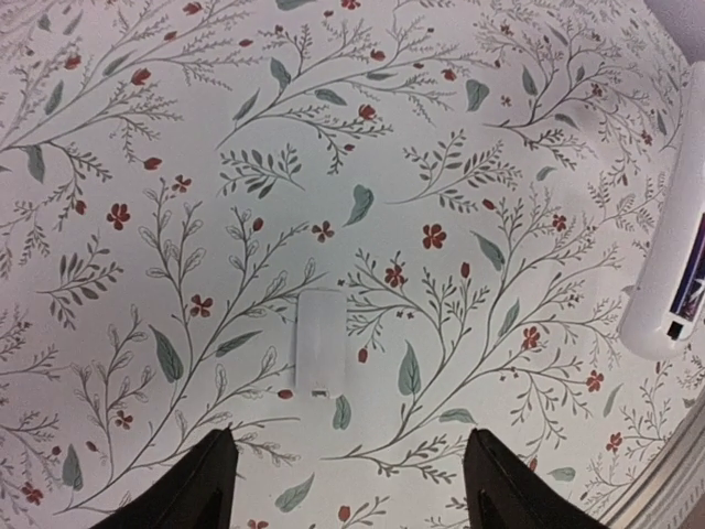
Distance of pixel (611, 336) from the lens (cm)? 23.9 cm.
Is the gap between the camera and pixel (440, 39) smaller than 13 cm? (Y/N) N.
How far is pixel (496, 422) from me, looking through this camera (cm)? 21.5 cm.
